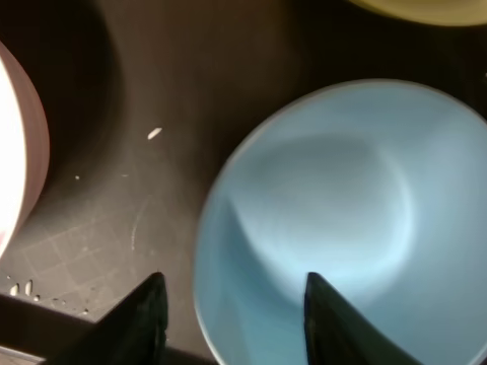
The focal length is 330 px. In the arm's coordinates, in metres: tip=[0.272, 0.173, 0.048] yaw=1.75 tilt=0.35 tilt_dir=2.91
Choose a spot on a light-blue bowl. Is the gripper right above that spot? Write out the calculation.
Light-blue bowl: at (368, 194)
Where the gripper would land: (219, 265)
Error right in the image ≈ 0.071 m
Error up in the image ≈ 0.023 m
Image right, in the arm's axes = (cos(yaw), sin(yaw)) = (cos(1.75), sin(1.75)) = (-0.178, 0.984)
Image up, in the arm's axes = (-sin(yaw), cos(yaw)) = (-0.984, -0.178)
Move = error right * image right + error up * image up = 0.071 * (-0.178, 0.984) + 0.023 * (-0.984, -0.178) = (-0.035, 0.066) m
Target = tip + move = (0.272, 0.173) + (-0.035, 0.066) = (0.237, 0.239) m
Length of the move = sqrt((-0.035)^2 + 0.066^2) = 0.075 m
Lined up (within 0.02 m)? 0.075 >= 0.02, so no
